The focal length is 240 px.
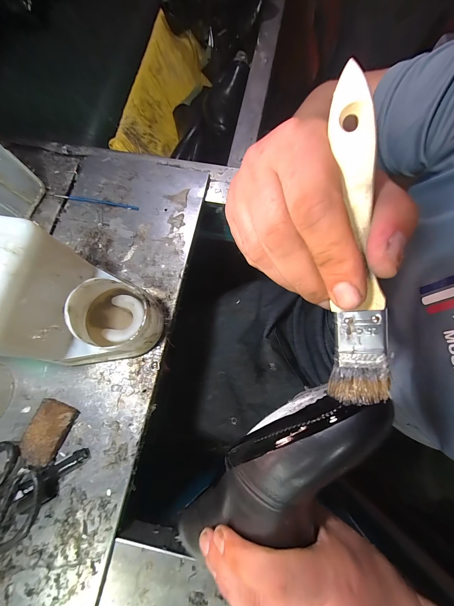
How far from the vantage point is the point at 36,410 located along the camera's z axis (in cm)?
32.1

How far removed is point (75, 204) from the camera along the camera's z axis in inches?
16.66

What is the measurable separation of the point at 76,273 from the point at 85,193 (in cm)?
21.8

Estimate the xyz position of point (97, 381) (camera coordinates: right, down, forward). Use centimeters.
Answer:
(-18.4, 11.2, 33.9)

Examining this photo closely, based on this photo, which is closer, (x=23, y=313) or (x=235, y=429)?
(x=23, y=313)

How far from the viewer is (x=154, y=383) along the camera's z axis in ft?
1.11

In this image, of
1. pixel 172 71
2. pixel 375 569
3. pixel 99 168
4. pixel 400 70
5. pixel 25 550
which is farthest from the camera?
pixel 172 71

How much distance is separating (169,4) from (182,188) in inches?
23.59

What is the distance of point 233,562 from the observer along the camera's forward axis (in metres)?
0.15

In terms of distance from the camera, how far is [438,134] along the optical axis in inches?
8.56

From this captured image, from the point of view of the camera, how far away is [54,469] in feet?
0.97

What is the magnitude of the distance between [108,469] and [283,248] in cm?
35.6

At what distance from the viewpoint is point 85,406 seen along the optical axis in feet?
1.08

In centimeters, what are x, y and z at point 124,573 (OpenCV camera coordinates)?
(-12.1, 31.8, 28.1)

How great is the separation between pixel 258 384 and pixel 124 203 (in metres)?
0.41

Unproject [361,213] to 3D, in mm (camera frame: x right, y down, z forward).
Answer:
(61, -40, 107)

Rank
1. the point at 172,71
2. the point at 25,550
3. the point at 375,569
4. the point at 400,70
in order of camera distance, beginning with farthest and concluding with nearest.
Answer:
the point at 172,71 > the point at 25,550 > the point at 400,70 > the point at 375,569

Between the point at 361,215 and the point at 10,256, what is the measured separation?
0.927ft

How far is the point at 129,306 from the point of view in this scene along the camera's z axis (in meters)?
0.33

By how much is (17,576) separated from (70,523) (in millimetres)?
72

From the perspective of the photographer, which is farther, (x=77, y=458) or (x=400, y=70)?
(x=77, y=458)

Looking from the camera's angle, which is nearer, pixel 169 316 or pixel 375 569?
pixel 375 569

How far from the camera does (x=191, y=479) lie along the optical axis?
445mm
